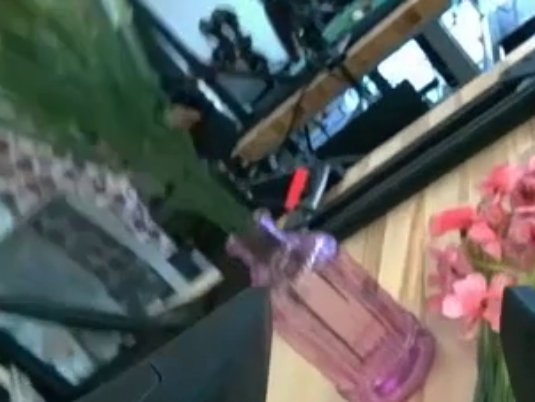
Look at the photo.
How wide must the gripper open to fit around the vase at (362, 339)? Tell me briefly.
About 58mm.
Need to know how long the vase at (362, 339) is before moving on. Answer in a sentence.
I'd guess 127mm.
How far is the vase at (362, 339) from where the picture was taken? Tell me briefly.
Maybe 316mm.
